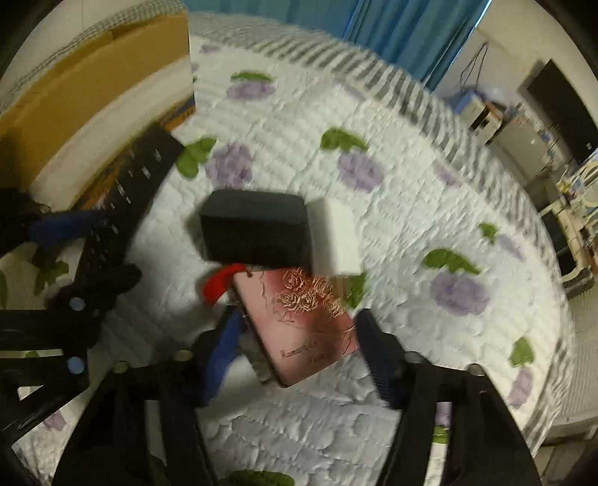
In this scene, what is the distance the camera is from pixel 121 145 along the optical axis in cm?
12.5

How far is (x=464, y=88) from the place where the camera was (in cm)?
105.6

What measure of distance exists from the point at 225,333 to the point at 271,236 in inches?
2.57

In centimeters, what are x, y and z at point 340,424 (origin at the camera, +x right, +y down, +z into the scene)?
(2.3, 9.5, 9.8)

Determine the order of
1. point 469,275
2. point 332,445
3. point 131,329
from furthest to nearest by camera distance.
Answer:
point 469,275 → point 131,329 → point 332,445

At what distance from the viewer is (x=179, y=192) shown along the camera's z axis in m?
0.158

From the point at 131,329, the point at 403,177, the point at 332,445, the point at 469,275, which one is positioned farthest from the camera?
the point at 403,177

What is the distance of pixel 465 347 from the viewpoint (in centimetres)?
11.3

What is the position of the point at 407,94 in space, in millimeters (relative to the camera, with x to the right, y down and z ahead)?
(152, -220, 242)

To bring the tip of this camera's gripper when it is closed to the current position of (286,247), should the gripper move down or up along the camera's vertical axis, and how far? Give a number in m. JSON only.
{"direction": "up", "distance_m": 0.039}

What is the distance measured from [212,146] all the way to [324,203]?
11.0cm

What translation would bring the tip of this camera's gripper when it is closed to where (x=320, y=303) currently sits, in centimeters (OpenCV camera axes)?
(1.2, -0.4, 0.9)

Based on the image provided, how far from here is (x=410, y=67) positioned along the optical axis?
1265mm

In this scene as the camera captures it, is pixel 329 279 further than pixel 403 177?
No

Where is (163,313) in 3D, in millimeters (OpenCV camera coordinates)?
(-91, 42, 132)

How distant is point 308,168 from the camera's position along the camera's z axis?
0.181 meters

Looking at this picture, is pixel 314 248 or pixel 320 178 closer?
pixel 314 248

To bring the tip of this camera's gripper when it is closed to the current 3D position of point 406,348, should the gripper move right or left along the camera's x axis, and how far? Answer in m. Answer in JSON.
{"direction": "right", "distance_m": 0.065}

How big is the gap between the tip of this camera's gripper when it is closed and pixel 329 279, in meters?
0.035

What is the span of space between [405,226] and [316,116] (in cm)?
12.8

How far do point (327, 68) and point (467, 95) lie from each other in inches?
61.19

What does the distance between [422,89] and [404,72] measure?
55 mm

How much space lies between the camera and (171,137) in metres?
0.147

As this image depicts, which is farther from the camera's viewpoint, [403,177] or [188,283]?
[403,177]

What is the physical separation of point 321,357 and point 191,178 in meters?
0.158

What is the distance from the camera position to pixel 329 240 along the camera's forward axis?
142mm

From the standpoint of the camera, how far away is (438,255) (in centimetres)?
16.5
